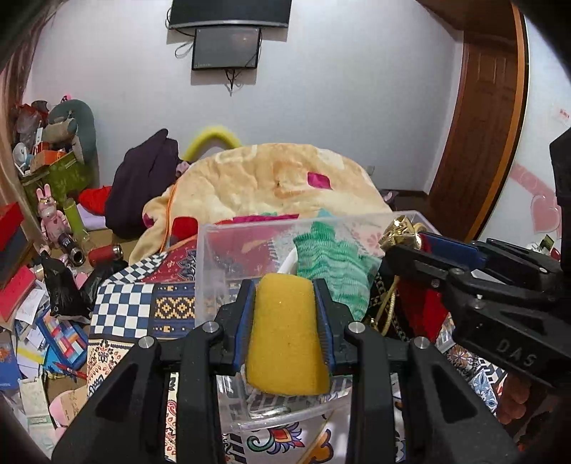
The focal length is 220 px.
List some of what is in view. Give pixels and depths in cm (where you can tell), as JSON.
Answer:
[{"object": "clear plastic bin", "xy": [210, 264]}, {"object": "yellow sponge", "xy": [287, 336], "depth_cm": 9.1}, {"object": "patterned checkered cloth", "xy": [121, 307], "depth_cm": 18.2}, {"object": "wooden door", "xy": [478, 142]}, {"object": "beige blanket", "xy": [282, 178], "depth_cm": 68.4}, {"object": "floor", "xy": [59, 387]}]

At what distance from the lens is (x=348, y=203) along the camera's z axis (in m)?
0.629

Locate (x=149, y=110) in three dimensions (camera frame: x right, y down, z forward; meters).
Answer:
(-0.886, -0.779, 1.060)

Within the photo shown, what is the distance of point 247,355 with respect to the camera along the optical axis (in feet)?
0.284

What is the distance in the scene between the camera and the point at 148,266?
1.012 feet

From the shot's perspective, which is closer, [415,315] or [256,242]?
[415,315]

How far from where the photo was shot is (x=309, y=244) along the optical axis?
0.153 meters

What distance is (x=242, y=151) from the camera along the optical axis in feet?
2.392

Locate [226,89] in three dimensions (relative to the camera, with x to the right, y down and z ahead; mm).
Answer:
(-381, -891, 1141)

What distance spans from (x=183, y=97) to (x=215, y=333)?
4.861 feet

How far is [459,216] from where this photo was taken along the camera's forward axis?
163.6 cm

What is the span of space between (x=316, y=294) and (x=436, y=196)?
2.459 m

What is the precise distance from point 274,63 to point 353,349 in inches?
59.78

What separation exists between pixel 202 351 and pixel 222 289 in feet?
0.492

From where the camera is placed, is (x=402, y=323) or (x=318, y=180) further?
(x=318, y=180)

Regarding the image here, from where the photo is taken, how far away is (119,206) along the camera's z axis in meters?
0.560

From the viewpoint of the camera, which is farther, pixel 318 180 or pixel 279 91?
pixel 279 91

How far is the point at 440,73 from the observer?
1274mm
